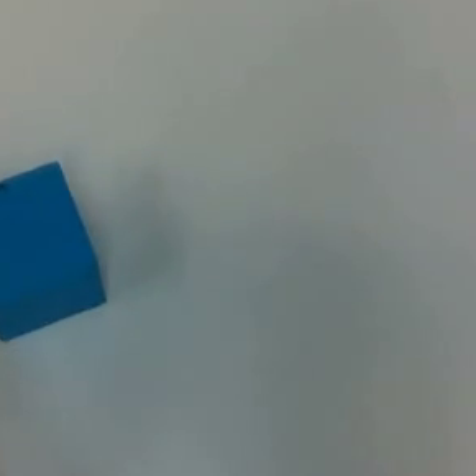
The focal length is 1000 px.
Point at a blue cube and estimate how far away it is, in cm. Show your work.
Pixel: (25, 250)
Edges: (1, 180), (54, 322)
Apparent size = √((54 - 1)² + (322 - 180)²) = 152 px
Actual size ≈ 6.5 cm
Distance from the camera = focal length · actual size / apparent size = 1000 · 6.5 / 152 = 42.8 cm
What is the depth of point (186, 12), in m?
0.49
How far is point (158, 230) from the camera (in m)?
0.46
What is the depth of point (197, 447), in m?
0.42
